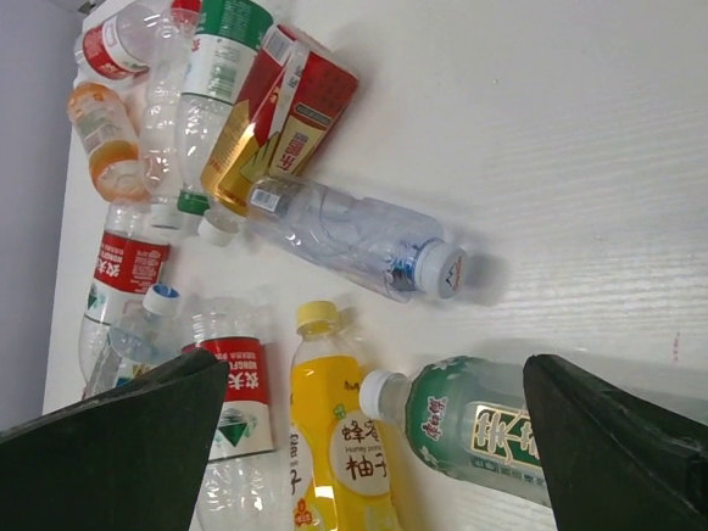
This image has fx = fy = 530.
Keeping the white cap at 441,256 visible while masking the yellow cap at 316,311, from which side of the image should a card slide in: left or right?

Left.

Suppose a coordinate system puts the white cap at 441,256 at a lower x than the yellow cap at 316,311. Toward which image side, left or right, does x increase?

Left.

